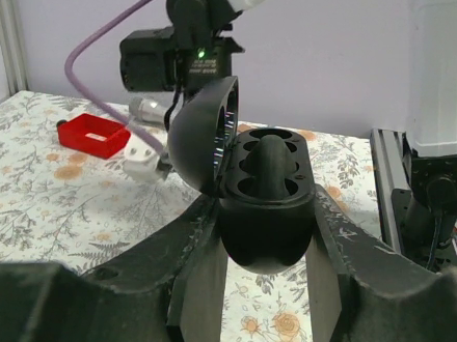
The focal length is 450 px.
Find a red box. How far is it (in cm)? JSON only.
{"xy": [93, 135], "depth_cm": 76.8}
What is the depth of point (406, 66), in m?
0.826
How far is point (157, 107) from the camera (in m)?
0.811
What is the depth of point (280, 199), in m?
0.106
